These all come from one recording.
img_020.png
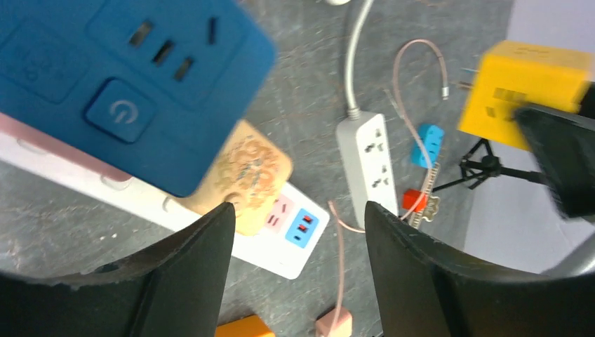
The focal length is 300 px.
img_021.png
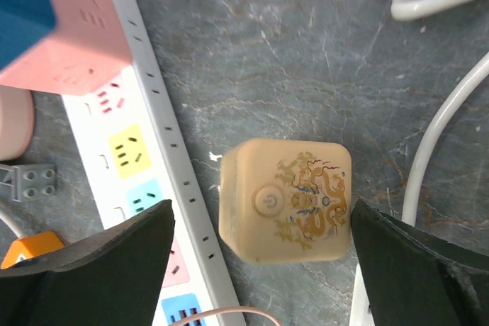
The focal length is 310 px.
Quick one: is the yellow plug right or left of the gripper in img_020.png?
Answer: Right
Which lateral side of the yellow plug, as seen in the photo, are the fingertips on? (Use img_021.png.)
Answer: Right
